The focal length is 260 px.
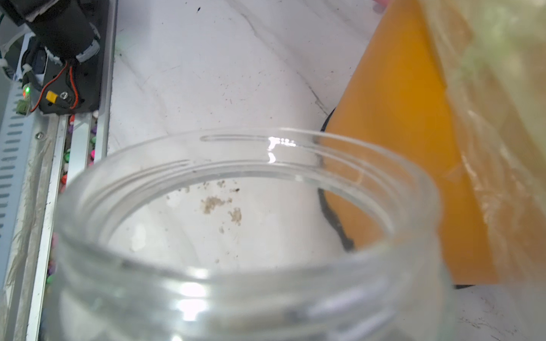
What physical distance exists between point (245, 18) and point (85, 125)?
0.268 m

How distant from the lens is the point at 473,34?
0.097 metres

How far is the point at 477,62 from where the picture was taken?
0.099 meters

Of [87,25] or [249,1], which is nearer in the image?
[87,25]

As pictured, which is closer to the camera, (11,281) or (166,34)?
(11,281)

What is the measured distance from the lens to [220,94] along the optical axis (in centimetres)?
34.1

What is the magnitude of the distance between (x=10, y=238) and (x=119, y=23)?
310 millimetres

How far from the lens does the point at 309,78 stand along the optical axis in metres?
0.361

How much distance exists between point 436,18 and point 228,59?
0.301 meters

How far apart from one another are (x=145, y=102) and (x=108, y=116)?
53 millimetres

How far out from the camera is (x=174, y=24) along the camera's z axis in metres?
0.382

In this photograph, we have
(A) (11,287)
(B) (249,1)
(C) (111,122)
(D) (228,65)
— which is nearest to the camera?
(A) (11,287)

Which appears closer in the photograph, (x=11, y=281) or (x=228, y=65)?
(x=11, y=281)

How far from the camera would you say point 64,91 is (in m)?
0.311

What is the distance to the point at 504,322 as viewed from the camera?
264mm

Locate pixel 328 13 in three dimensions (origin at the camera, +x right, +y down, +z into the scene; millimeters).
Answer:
(81, -222, 412)

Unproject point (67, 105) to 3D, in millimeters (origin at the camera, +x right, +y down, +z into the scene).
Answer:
(-257, -75, 301)

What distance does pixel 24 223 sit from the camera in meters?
0.258

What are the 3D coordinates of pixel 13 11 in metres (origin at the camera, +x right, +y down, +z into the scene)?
(-0.266, -0.151, 0.243)

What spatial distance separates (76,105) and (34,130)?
0.201 ft

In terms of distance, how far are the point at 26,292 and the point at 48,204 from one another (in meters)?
0.089

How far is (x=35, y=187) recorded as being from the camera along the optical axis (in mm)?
274

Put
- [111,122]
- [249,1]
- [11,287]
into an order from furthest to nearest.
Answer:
[249,1] → [111,122] → [11,287]
